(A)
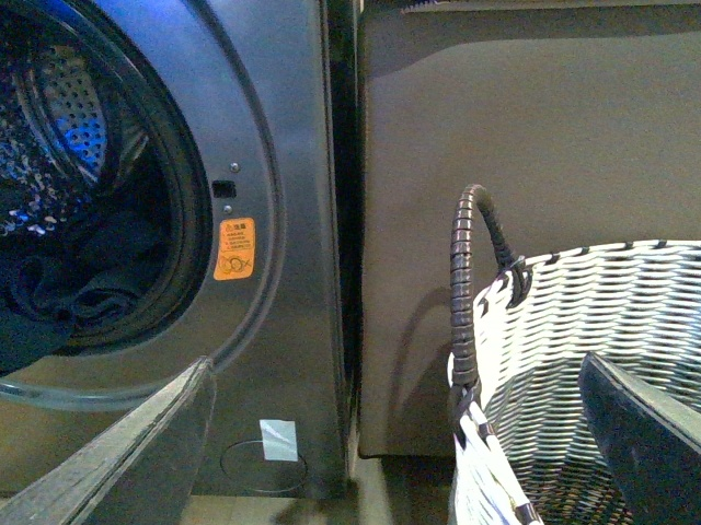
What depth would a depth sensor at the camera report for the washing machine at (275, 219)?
14.6 in.

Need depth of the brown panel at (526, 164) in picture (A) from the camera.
13.8 in.

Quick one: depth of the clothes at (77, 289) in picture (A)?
17.3 in.

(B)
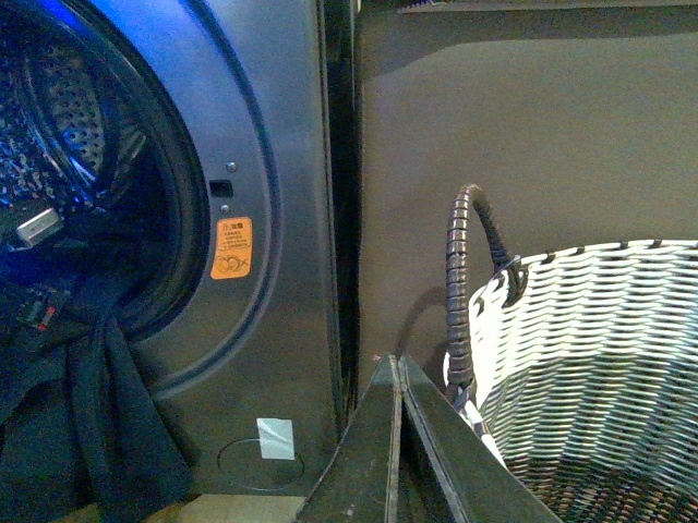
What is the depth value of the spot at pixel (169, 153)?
13.8 in.

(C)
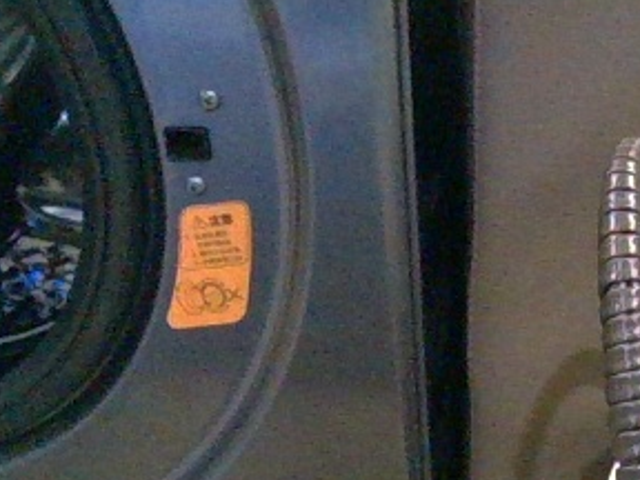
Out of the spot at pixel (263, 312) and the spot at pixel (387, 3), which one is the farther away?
The spot at pixel (263, 312).

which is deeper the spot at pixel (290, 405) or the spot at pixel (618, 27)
The spot at pixel (290, 405).

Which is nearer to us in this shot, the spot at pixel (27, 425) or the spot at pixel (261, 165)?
The spot at pixel (261, 165).

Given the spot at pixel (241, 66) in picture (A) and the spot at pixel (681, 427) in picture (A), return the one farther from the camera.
The spot at pixel (241, 66) in picture (A).

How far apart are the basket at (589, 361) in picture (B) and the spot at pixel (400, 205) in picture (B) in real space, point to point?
9.8 in.

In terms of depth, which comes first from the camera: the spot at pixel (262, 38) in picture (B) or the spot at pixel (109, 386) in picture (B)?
The spot at pixel (262, 38) in picture (B).

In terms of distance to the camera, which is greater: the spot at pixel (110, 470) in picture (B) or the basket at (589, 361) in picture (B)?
The spot at pixel (110, 470) in picture (B).

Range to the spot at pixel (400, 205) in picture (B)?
14.9 in.

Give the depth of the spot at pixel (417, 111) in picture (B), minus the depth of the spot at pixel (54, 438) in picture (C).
-5.2 in.

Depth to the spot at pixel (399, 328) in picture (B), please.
17.8 in.

